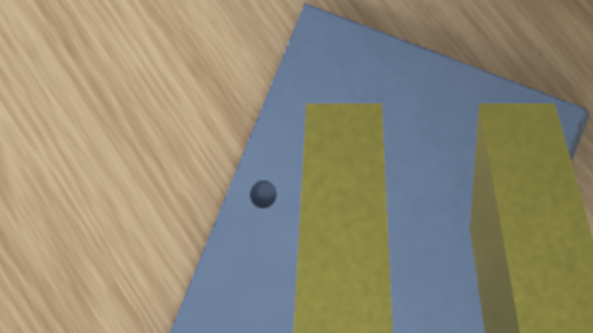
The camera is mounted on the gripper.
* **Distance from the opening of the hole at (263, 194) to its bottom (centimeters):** 0.6
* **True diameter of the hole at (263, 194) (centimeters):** 0.8
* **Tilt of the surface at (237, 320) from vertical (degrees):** 90
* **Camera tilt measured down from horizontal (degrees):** 71
